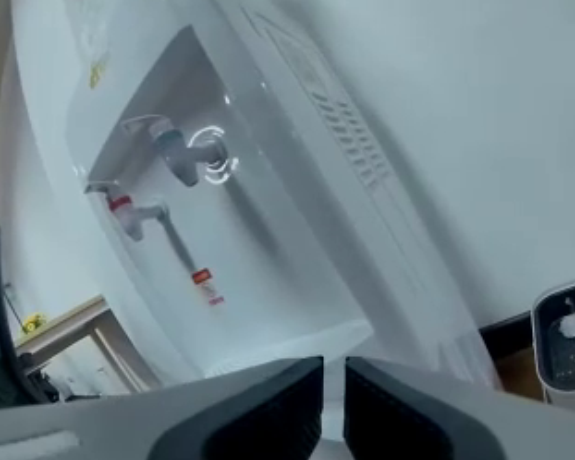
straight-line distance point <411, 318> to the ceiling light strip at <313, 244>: not in view
